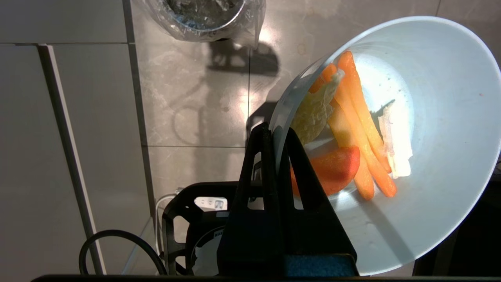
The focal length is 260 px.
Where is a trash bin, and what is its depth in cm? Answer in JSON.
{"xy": [203, 15], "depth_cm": 57.8}
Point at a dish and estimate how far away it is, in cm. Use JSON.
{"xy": [438, 156], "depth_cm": 19.3}
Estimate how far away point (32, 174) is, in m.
0.395
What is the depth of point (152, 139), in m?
0.929
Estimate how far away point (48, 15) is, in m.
0.421
